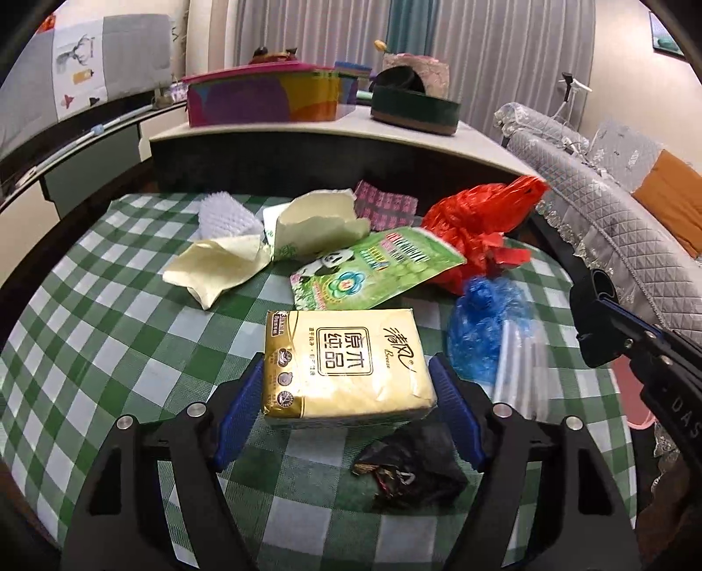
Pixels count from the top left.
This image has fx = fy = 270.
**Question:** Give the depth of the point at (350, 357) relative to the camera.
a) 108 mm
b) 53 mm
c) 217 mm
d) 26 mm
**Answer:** a) 108 mm

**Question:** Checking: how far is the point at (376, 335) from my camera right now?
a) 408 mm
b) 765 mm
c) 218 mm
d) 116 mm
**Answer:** d) 116 mm

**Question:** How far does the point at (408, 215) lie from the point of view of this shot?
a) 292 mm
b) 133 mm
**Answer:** a) 292 mm

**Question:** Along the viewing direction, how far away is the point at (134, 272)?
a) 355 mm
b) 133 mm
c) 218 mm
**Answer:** c) 218 mm

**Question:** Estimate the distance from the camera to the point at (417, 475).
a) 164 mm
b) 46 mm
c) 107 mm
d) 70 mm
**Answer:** c) 107 mm

